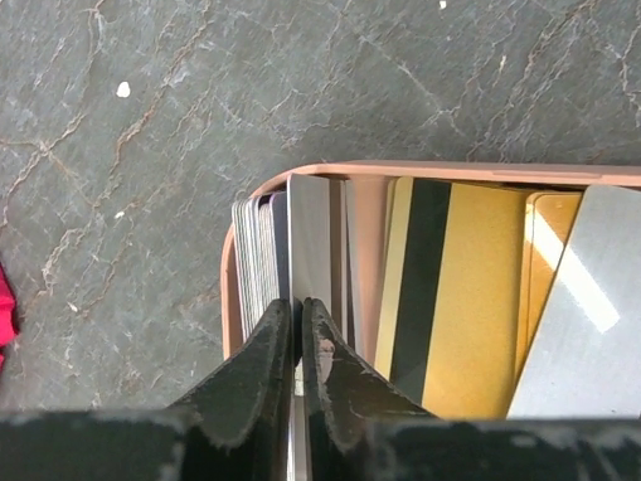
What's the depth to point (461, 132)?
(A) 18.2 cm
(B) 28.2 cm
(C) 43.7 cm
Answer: A
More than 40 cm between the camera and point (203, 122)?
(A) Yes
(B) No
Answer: B
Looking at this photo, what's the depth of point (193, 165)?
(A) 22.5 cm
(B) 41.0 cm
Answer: A
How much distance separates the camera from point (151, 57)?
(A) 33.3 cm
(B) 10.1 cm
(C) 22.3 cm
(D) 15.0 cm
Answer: C
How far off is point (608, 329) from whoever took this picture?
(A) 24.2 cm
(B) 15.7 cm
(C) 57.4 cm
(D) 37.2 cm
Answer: B
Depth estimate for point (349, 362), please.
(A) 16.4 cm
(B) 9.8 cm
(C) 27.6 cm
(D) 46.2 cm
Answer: B
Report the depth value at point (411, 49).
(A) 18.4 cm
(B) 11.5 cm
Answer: A
